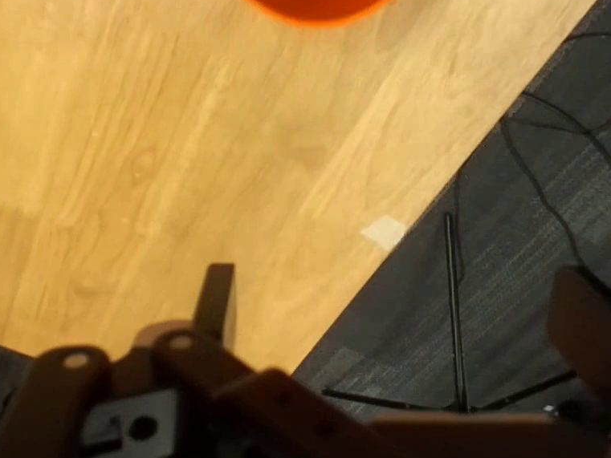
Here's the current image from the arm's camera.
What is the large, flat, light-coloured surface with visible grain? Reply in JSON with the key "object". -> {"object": "wooden tabletop"}
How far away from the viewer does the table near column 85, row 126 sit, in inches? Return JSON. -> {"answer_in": 13.9}
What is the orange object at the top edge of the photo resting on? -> The wooden tabletop
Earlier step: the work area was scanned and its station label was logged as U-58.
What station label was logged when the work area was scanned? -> The station label logged was U-58.
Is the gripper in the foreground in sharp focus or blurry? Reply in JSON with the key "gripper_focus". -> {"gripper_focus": "blurry"}
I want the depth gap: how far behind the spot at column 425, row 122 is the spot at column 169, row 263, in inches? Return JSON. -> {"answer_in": 2.8}
